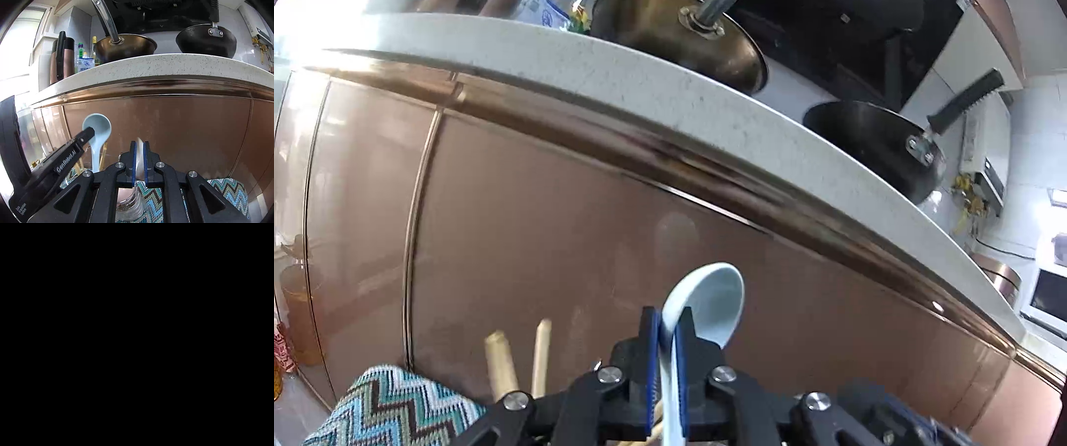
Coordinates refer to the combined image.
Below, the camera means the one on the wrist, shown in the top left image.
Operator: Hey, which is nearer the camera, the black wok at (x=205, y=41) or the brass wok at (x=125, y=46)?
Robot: The black wok.
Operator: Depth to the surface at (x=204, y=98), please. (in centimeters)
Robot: Approximately 18.4 cm.
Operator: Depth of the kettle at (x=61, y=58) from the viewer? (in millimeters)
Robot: I'd estimate 306 mm.
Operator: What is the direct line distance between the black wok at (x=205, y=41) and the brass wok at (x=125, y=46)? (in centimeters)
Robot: About 32.8 cm apart.
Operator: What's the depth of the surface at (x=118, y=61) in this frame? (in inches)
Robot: I'd estimate 7.9 in.
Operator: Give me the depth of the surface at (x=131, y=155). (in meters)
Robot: About 0.092 m from the camera.
